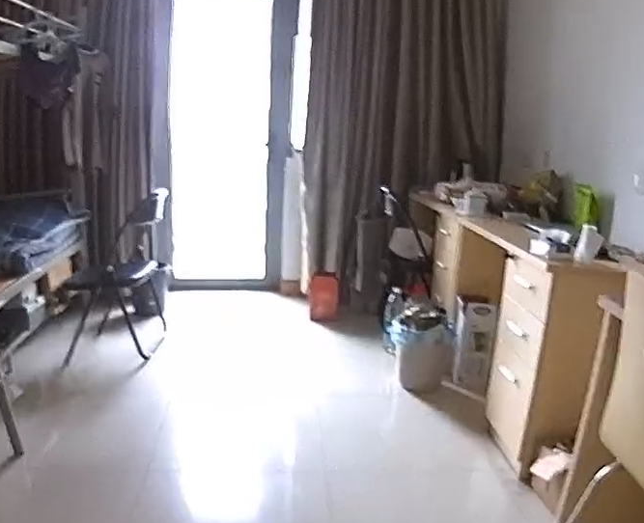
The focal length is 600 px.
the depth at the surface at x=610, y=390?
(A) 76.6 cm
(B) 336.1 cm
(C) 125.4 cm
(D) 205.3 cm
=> (C) 125.4 cm
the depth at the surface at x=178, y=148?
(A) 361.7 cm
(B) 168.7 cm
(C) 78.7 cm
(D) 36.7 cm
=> (A) 361.7 cm
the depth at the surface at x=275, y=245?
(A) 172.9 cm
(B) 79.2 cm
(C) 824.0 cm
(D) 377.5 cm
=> (D) 377.5 cm
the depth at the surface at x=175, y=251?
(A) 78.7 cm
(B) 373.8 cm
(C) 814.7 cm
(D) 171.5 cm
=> (B) 373.8 cm
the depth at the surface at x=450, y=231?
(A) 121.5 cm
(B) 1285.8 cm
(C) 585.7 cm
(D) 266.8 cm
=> (D) 266.8 cm
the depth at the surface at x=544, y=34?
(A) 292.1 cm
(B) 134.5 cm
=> (A) 292.1 cm
